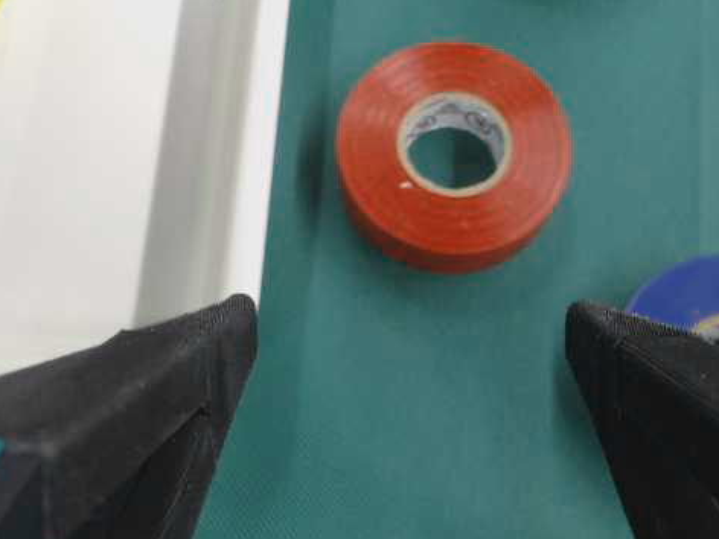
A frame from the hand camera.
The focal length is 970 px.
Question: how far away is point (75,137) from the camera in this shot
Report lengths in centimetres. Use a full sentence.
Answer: The distance from the camera to point (75,137) is 32.2 centimetres.

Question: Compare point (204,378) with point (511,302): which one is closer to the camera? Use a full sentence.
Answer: Of point (204,378) and point (511,302), the one in front from the camera's view is point (204,378).

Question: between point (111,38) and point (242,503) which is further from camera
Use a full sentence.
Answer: Out of point (111,38) and point (242,503), the one further from the camera is point (111,38).

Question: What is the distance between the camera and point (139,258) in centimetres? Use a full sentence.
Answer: The distance from the camera to point (139,258) comes out to 30.8 centimetres.

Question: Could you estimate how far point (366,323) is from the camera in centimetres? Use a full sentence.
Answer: The estimated depth of point (366,323) from the camera is 30.4 centimetres.

